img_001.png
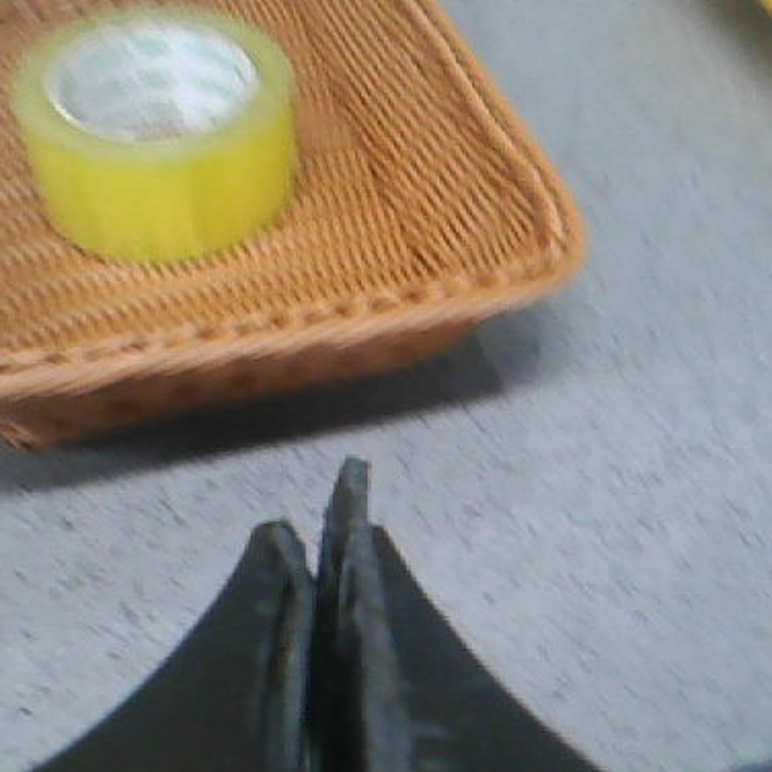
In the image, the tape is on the left.
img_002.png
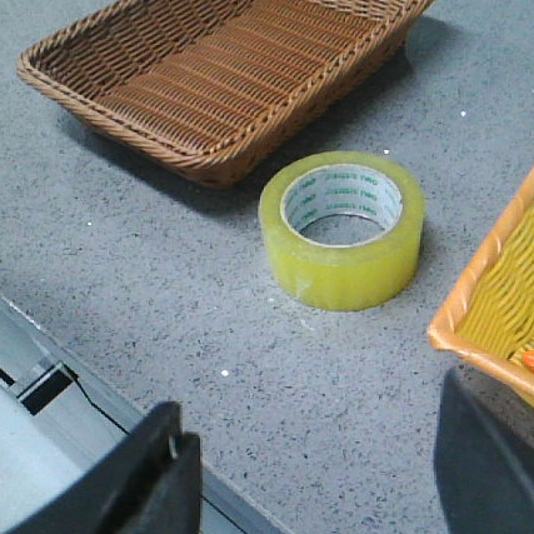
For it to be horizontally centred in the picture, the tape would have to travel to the left.
